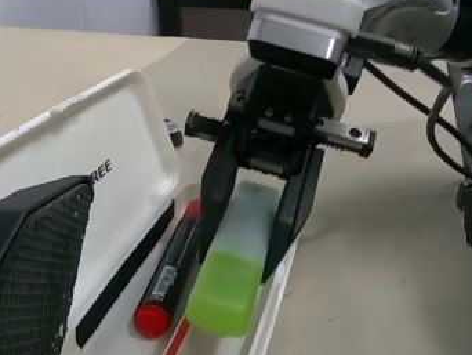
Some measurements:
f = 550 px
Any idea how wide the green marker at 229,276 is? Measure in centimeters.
2.7
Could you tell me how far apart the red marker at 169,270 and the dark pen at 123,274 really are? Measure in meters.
0.026
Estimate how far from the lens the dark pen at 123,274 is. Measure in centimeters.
29.0
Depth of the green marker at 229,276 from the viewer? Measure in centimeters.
24.6
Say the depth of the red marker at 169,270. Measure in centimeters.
28.4
